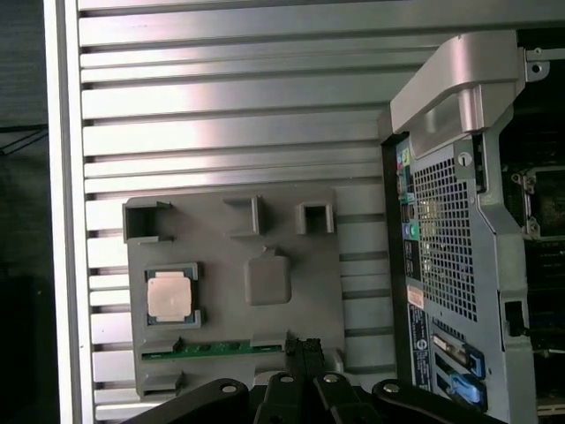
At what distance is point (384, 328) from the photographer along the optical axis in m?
0.368

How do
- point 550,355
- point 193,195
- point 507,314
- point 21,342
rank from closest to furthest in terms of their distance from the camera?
point 507,314 < point 550,355 < point 193,195 < point 21,342

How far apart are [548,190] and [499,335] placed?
0.226m

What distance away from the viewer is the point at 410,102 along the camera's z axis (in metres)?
0.272

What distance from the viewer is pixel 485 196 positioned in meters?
0.215

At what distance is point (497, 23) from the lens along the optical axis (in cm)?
37.7

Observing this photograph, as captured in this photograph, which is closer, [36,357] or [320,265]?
[320,265]

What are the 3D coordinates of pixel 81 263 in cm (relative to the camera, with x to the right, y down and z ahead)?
(-21.1, 5.1, 36.9)

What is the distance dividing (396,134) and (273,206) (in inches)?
5.46

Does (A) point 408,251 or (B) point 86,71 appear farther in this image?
(B) point 86,71

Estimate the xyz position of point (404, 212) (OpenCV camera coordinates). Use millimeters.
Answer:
(121, -3, 343)

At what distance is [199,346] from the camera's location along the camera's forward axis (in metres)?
0.347

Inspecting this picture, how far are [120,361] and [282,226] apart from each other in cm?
22.1

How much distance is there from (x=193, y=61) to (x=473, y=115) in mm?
288

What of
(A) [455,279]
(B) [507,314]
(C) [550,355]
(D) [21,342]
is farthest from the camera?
(D) [21,342]

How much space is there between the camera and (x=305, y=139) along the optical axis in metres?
0.372

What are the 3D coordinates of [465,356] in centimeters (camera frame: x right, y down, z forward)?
(12.8, 9.8, 24.1)

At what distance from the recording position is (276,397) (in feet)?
0.313

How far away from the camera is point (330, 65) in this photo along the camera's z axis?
37.5 centimetres

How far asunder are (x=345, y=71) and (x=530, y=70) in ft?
0.655

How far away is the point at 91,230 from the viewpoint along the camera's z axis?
1.221 feet

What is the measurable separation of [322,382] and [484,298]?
0.502 ft

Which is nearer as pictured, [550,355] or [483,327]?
[483,327]
